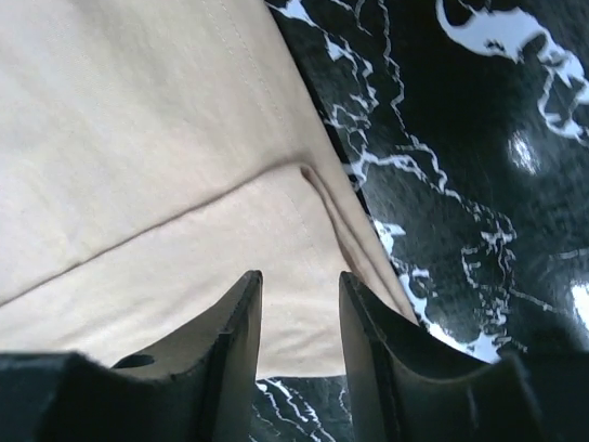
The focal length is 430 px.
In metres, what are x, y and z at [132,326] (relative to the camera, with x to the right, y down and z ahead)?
(-0.110, 0.072, 0.290)

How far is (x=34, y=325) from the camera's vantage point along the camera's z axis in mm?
334

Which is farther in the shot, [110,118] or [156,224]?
[156,224]

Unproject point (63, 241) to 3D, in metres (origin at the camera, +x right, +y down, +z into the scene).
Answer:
(-0.144, 0.013, 0.266)

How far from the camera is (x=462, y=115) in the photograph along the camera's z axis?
0.156m

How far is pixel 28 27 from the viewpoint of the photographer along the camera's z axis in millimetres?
195

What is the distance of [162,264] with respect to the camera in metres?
0.248

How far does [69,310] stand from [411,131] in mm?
269

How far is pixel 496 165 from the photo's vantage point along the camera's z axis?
161mm

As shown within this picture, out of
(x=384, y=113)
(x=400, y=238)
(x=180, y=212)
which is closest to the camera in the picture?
(x=384, y=113)

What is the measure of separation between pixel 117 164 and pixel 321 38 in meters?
0.125

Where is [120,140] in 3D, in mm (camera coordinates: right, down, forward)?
(-86, -40, 210)

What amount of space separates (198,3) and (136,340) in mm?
227

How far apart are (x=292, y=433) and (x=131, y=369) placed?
273 millimetres

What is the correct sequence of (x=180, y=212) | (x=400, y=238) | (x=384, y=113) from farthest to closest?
(x=180, y=212), (x=400, y=238), (x=384, y=113)

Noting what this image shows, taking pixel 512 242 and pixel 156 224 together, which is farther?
pixel 156 224

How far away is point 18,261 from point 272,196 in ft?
0.676

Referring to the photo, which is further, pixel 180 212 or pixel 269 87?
pixel 180 212

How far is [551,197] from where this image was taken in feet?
0.528

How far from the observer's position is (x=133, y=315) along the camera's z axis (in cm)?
28.4

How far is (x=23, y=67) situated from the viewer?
0.207m

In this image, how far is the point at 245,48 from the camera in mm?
168

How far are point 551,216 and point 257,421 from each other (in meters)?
0.248
